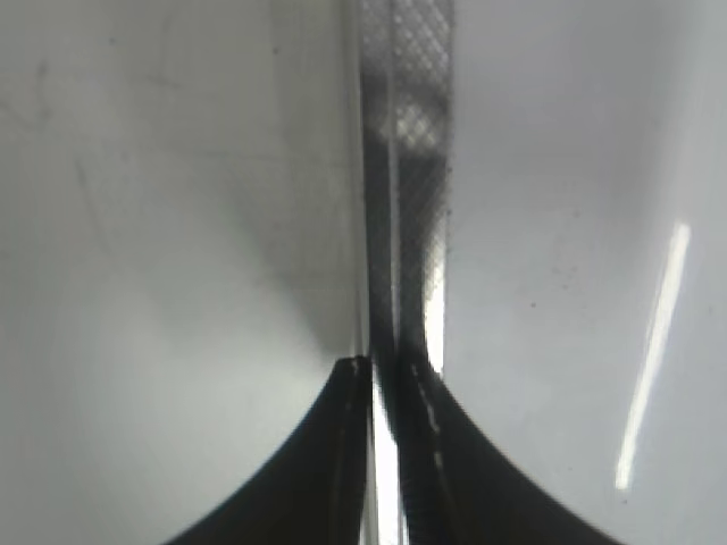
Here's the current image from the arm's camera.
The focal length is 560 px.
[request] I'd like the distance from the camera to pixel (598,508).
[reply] About 16 centimeters.
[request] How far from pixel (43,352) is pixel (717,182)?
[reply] The distance is about 14 centimeters.
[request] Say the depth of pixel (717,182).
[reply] I'd say 12 centimeters.
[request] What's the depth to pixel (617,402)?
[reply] Somewhere near 13 centimeters.
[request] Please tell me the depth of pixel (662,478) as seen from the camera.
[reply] Looks like 15 centimeters.
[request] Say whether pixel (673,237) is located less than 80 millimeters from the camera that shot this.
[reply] no
